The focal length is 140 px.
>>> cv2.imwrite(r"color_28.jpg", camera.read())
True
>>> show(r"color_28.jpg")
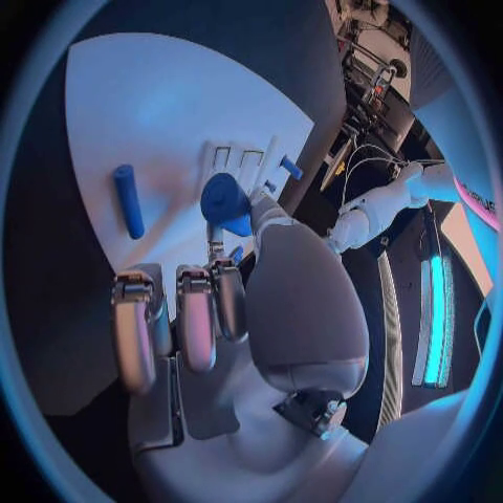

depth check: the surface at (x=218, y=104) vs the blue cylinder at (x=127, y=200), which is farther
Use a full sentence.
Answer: Of the surface at (x=218, y=104) and the blue cylinder at (x=127, y=200), the camera is farther from the surface at (x=218, y=104).
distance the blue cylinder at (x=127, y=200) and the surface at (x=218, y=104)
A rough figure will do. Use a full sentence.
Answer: The surface at (x=218, y=104) lies at a distance from the blue cylinder at (x=127, y=200) of about 99 mm.
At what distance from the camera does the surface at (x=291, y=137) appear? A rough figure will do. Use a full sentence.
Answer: From the lens, the surface at (x=291, y=137) is about 228 mm away.
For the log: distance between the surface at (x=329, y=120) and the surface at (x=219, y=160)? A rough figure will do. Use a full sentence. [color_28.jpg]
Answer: From the surface at (x=329, y=120) to the surface at (x=219, y=160) it is 424 mm.
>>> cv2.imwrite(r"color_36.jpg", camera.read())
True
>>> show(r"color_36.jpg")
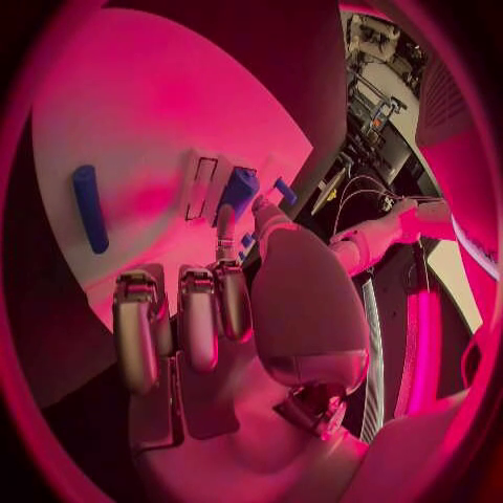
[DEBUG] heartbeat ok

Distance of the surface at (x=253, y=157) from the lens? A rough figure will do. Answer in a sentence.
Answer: The distance between the camera and the surface at (x=253, y=157) comes out to 161 mm.
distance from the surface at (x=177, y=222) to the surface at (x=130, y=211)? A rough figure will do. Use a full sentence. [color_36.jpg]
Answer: The direct distance between the surface at (x=177, y=222) and the surface at (x=130, y=211) works out to 56 mm.
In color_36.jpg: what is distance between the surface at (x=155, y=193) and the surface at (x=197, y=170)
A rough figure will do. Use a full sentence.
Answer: The distance of the surface at (x=155, y=193) from the surface at (x=197, y=170) is about 39 mm.
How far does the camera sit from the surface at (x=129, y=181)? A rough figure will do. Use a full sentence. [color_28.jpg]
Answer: The camera is separated from the surface at (x=129, y=181) by 69 mm.
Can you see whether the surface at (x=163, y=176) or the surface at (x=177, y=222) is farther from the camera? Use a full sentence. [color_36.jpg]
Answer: Measured from the camera, the farther of the surface at (x=163, y=176) and the surface at (x=177, y=222) is the surface at (x=177, y=222).
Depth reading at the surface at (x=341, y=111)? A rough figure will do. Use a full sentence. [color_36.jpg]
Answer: Measured from the camera, the surface at (x=341, y=111) is 237 mm away.
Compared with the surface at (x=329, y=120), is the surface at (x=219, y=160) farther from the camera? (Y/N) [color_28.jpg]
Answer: N
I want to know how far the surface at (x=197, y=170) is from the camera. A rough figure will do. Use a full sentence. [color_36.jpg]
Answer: Seen from the camera, the surface at (x=197, y=170) lies at a depth of 103 mm.
